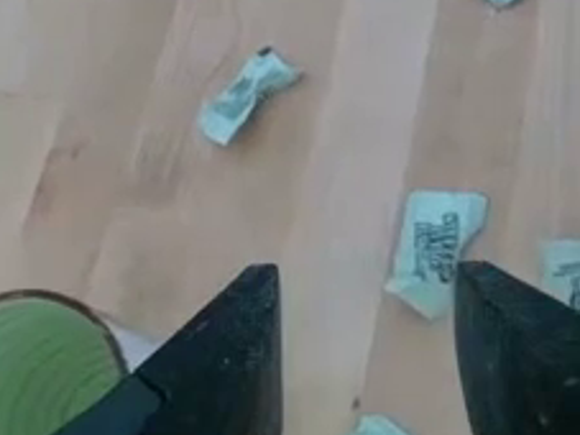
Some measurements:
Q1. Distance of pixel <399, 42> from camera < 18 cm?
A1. Nope

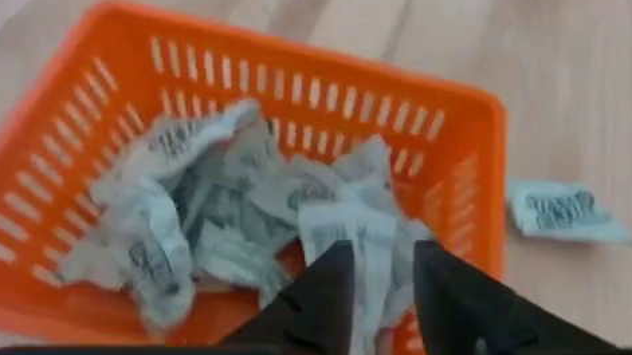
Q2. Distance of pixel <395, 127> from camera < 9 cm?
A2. Nope

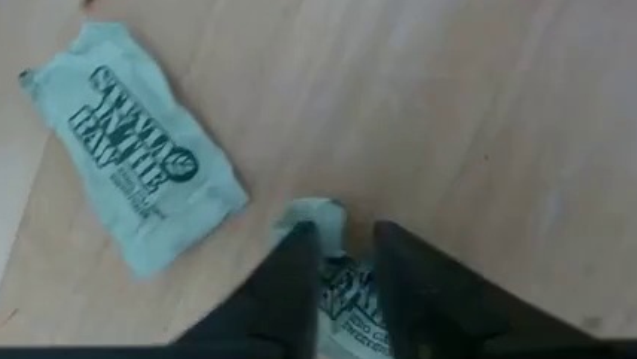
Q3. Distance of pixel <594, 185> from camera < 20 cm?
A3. Yep

